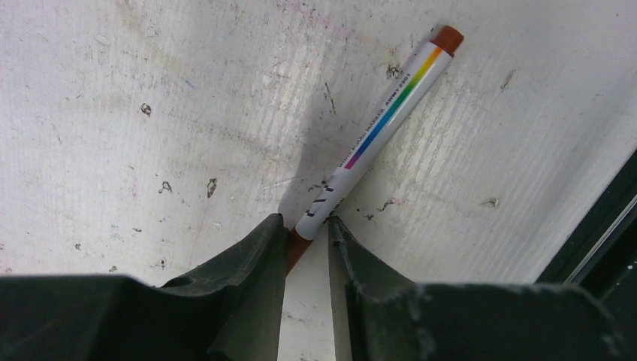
- Tell me the distance from the viewpoint to the surface at <269, 155>. In centimeters, please.
= 14.4
- How far is the marker at pixel <383, 124> from me, looking through this camera? In centimeters, please.
= 12.9
- how far away is the surface at <442, 241> from the camera in this shot
In centimeters, please.
= 14.7
